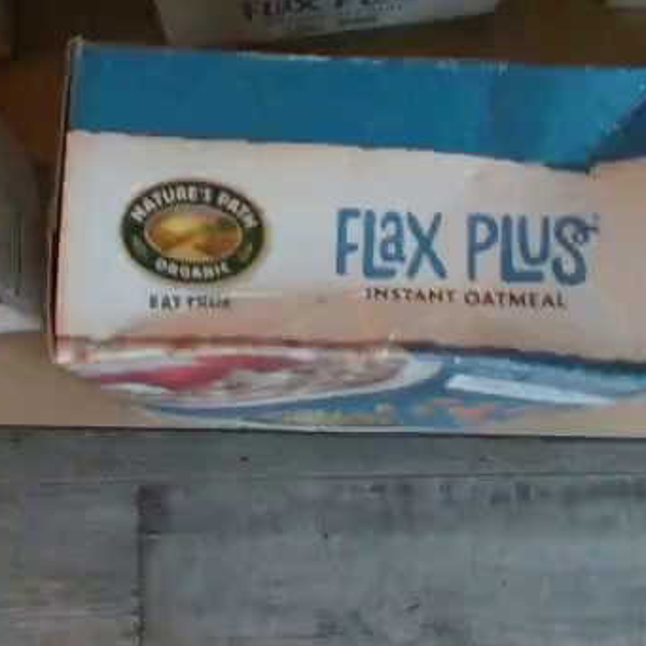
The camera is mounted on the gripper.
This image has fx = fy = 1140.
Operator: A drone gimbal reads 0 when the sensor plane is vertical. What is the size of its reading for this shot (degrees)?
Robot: 84°
